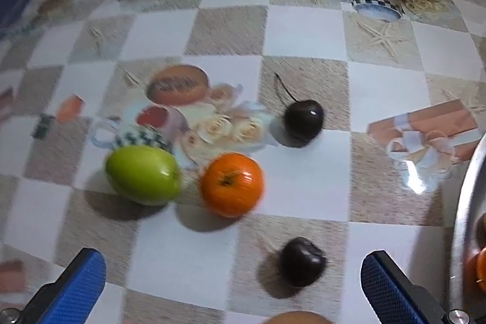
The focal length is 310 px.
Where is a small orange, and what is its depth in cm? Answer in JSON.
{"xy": [231, 184], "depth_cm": 16.7}
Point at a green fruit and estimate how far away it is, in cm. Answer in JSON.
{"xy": [143, 174], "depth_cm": 17.6}
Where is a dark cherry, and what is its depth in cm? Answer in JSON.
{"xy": [301, 268], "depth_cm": 15.1}
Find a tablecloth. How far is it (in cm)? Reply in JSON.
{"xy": [306, 32], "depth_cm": 23.6}
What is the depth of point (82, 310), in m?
0.084
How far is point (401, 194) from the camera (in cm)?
17.4
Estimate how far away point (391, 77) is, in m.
0.208
